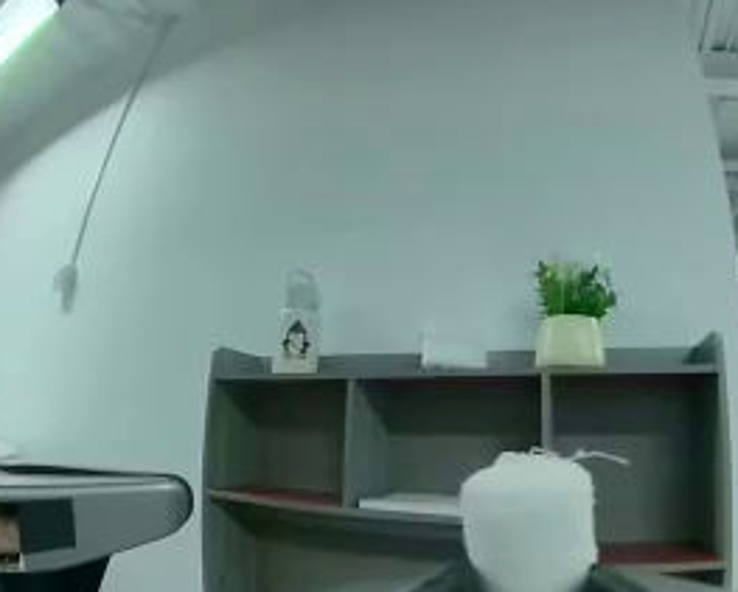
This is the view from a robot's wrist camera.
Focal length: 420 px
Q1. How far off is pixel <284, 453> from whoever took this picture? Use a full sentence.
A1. Pixel <284, 453> lies at roughly 83.6 cm from the camera.

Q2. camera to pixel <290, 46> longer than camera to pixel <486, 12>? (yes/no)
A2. yes

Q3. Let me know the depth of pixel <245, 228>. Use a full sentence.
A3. Judging by eye, pixel <245, 228> is 108.9 cm from the camera.

